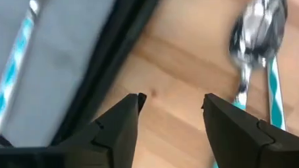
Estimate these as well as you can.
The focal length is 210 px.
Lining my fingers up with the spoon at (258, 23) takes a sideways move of 73 mm right.
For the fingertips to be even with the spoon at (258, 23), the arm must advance 78 mm.
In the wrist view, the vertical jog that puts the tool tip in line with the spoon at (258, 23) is 30 mm up.
